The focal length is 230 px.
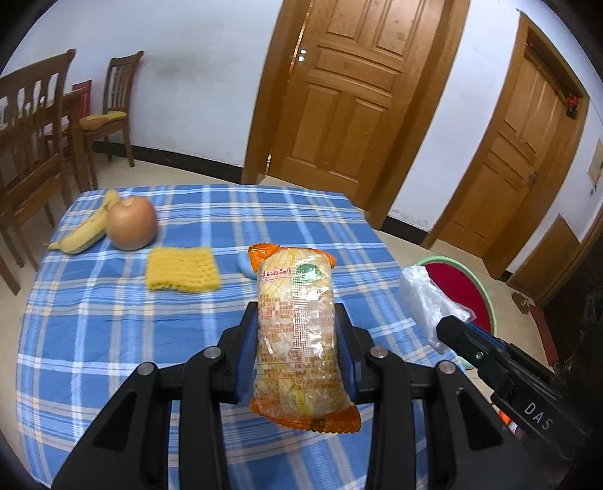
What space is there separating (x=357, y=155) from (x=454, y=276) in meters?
1.21

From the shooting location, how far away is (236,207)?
361 mm

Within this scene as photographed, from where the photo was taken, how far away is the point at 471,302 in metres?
0.41

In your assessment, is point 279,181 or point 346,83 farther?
point 279,181

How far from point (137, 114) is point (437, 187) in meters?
2.16

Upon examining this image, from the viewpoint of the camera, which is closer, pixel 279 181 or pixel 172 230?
pixel 172 230

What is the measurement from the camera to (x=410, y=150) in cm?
112.1

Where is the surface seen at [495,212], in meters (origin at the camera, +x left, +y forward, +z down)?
(-1.601, 1.370, -0.300)

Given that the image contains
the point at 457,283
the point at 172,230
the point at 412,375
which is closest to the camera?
the point at 412,375

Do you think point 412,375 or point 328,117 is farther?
point 328,117

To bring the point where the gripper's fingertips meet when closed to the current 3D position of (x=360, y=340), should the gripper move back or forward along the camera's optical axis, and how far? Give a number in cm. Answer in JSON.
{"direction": "back", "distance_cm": 4.5}

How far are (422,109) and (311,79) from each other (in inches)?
27.41

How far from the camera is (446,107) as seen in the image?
2.951 ft

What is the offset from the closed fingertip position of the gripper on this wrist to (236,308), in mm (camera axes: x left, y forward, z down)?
(65, 101, 28)

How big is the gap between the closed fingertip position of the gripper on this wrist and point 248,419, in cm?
11.8

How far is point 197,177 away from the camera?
1449 millimetres

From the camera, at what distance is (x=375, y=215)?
1.44 metres

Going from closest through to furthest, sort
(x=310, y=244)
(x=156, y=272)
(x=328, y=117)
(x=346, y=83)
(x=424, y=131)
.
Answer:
(x=156, y=272) < (x=310, y=244) < (x=424, y=131) < (x=346, y=83) < (x=328, y=117)

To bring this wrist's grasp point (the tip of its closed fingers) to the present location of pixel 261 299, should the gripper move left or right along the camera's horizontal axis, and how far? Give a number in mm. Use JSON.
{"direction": "left", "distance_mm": 18}

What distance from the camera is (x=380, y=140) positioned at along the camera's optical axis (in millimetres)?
1320

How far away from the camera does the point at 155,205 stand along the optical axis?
31.3cm

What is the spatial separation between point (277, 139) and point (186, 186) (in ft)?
4.18

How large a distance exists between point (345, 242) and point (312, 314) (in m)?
0.28

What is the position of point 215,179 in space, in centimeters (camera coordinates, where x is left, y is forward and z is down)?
(57.1, 147.1, -48.0)

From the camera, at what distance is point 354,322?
255 mm

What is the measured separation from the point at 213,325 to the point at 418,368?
19.2cm

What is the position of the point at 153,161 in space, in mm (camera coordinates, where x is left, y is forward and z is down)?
(1141, 1462, -686)
